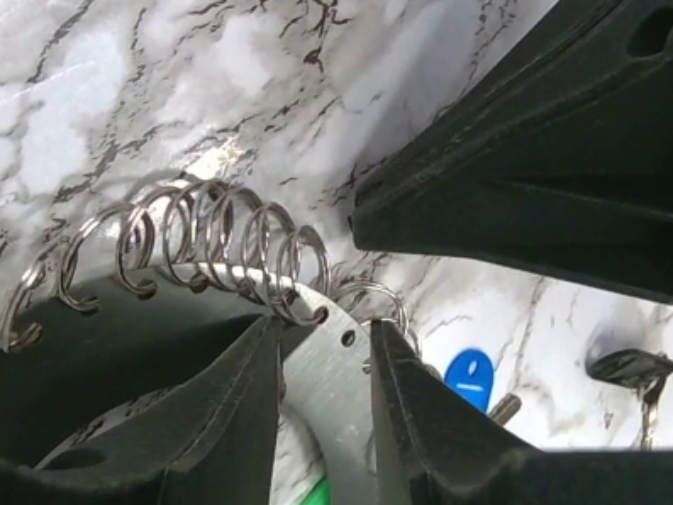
**Which is further into the scene, point (560, 363) or point (139, 144)?**
Point (560, 363) lies farther out.

**Which lies at a shorter distance from the camera: point (199, 473) or point (378, 200)?**
Point (199, 473) sits closer.

**how far away is point (121, 375) from the camera in this shot
Use cm. No need to be exact.**
That's 14 cm.

**Relative to point (29, 149), how far back does point (338, 4) sit? Use cm. No need to be exact.**
Point (338, 4) is farther by 4 cm.

